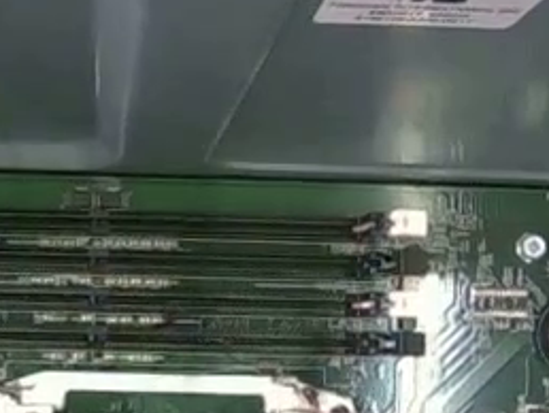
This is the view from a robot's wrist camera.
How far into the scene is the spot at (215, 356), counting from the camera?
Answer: 22.5 centimeters.
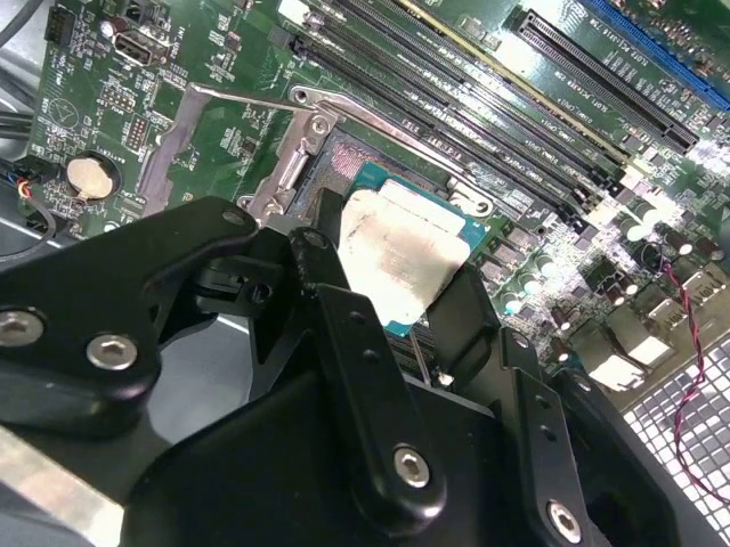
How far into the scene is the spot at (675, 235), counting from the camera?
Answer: 21.0 centimeters.
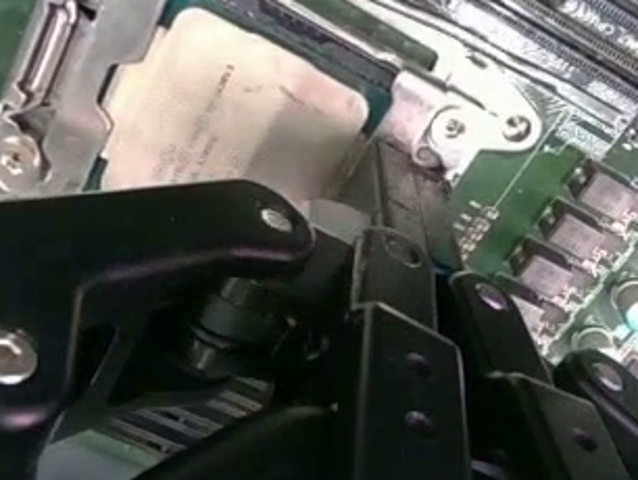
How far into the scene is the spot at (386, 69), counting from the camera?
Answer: 15.2 centimeters.
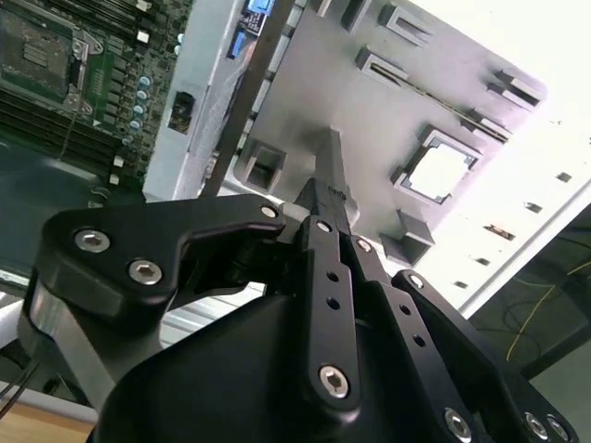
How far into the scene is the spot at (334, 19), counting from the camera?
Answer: 29.0 centimeters.
